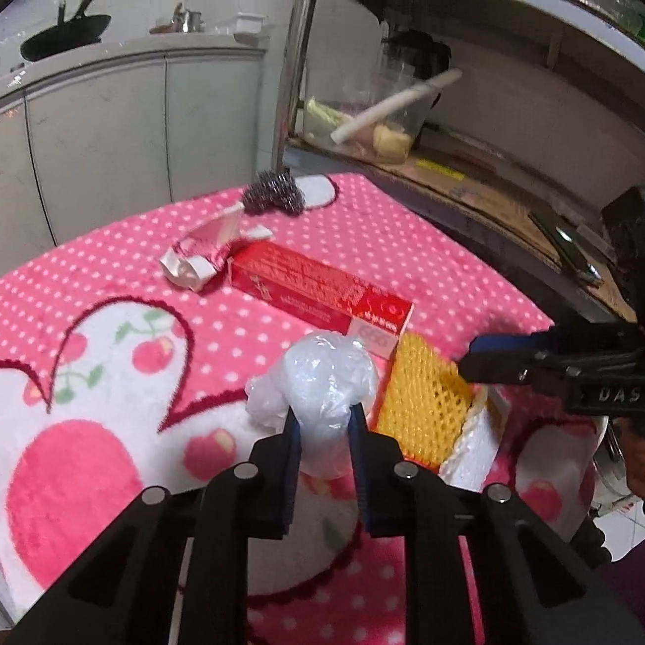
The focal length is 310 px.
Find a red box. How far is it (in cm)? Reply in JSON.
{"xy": [330, 298], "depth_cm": 20.8}
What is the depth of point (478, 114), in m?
0.56
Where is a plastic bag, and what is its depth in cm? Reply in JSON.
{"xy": [327, 372], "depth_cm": 12.7}
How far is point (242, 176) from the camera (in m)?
1.01
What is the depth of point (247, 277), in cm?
22.1
